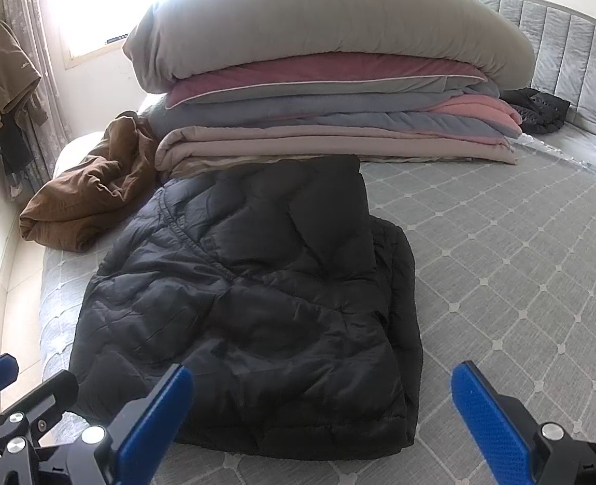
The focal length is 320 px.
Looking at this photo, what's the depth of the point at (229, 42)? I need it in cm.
47.8 centimeters.
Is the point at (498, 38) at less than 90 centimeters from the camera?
Yes.
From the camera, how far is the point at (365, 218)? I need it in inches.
11.2 inches.
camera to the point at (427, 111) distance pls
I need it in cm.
62.1 centimeters.
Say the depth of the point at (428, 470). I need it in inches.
7.5 inches.
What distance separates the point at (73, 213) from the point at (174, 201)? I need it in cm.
28.6 centimeters.
